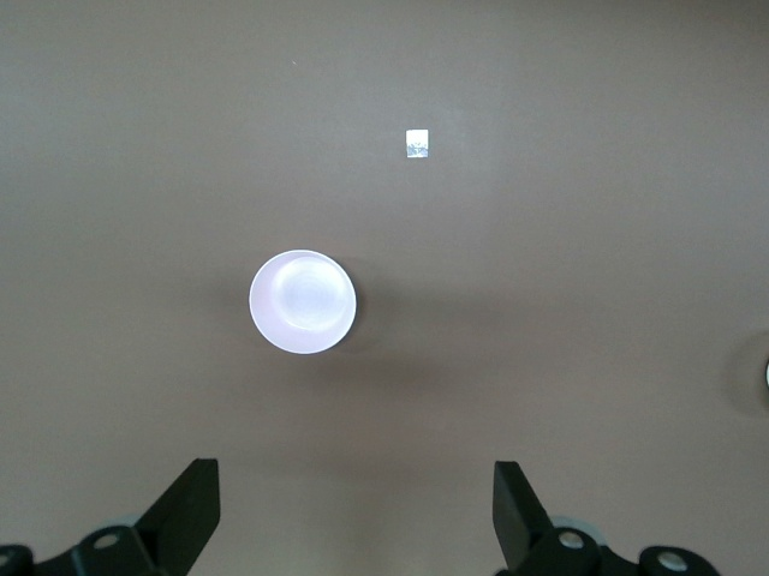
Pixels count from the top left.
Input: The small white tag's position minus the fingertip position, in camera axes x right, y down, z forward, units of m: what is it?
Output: (0.042, -0.233, 0.368)
